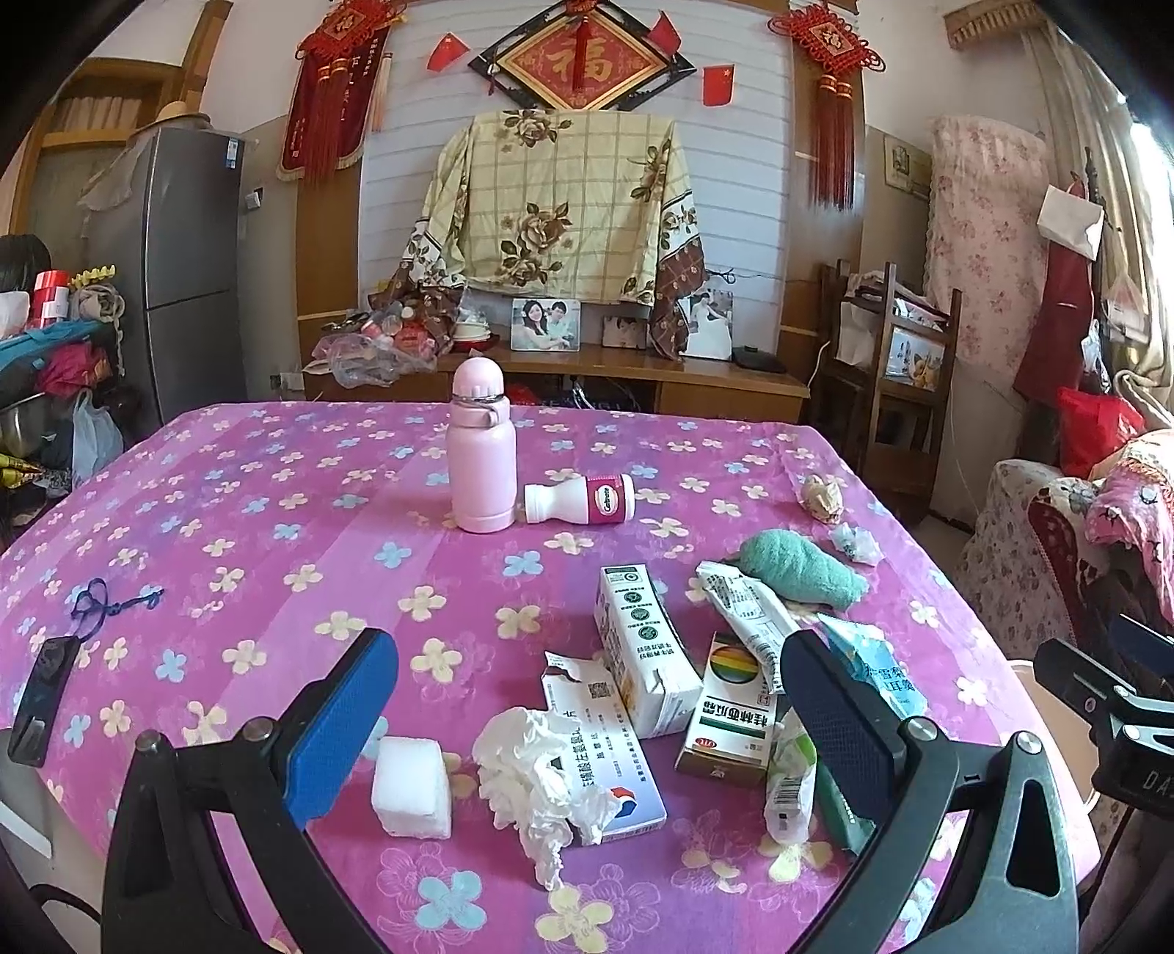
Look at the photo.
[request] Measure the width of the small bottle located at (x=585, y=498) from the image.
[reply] 46mm
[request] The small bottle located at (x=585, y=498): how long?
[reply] 109mm
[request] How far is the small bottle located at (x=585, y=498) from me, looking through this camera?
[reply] 445mm
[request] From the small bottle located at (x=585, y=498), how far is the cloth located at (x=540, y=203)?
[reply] 1397mm
